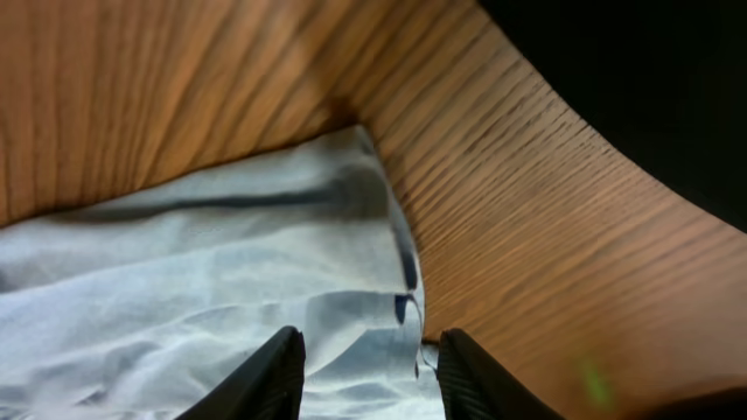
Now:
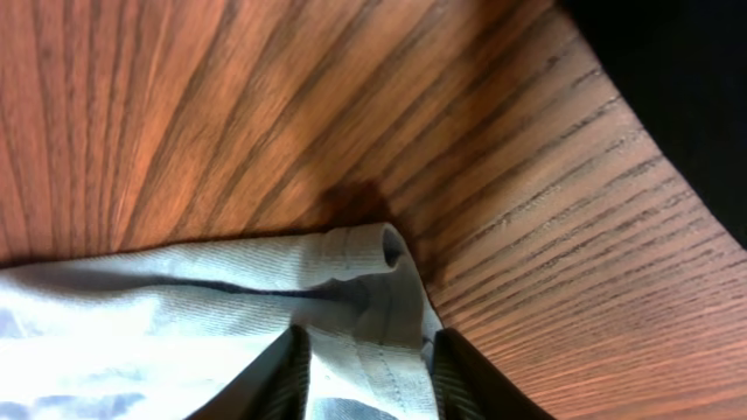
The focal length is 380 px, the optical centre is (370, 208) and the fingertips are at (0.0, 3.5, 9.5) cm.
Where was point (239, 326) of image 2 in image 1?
[252, 231]
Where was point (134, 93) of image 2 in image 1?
[174, 42]
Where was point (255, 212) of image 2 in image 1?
[261, 133]
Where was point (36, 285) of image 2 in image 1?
[70, 223]
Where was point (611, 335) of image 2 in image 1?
[520, 203]
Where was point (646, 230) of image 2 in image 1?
[525, 112]
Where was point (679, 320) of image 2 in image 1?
[560, 182]
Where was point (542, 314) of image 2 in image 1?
[472, 193]
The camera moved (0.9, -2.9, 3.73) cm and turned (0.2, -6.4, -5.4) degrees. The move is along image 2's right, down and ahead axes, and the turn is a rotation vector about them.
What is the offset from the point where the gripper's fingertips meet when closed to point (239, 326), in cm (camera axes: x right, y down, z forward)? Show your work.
Match in image 1: (252, 231)
Lens distortion: small
With the camera's turn undone = (252, 231) rotated by (-0.2, 6.4, 5.4) degrees = (295, 223)
Parallax in y = 223 - 326 = -103 px
Pixels from centre = 223 - 208 = 15 px
Depth = (focal length * move down - pixels from centre * move ahead) / parallax = (380 * (-2.9) - 15 * 3.73) / (-103) = (-1102 - 55.95) / (-103) = -1157.95 / (-103) = 11.2 cm
Right of the camera = (x - centre x) * depth / focal length = (239 - 370) * 11.2 / 380 = -3.9 cm
Down from the camera = (y - centre y) * depth / focal length = (326 - 208) * 11.2 / 380 = 3.5 cm
Offset = (right, down, depth) - fingertips = (-3.9, 3.5, 11.2) - (0.0, 3.5, 9.5) = (-3.9, 0.0, 1.7) cm
Between the fingers? no
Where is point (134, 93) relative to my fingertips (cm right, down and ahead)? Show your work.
Match in image 1: (174, 42)
Lens distortion: small
With the camera's turn undone = (174, 42) rotated by (-0.2, 6.4, 5.4) degrees = (240, 36)
Parallax in x = 240 - 134 = 106 px
Pixels from centre = 240 - 370 = -130 px
Depth = (focal length * move right - pixels from centre * move ahead) / parallax = (380 * 0.9 - (-130) * 3.73) / 106 = (342 - (-484.9)) / 106 = 826.9 / 106 = 7.8 cm
Right of the camera = (x - centre x) * depth / focal length = (134 - 370) * 7.8 / 380 = -4.8 cm
Down from the camera = (y - centre y) * depth / focal length = (93 - 208) * 7.8 / 380 = -2.4 cm
Offset = (right, down, depth) - fingertips = (-4.8, -2.4, 7.8) - (0.0, 3.5, 9.5) = (-4.8, -5.9, -1.7) cm
Between the fingers? no
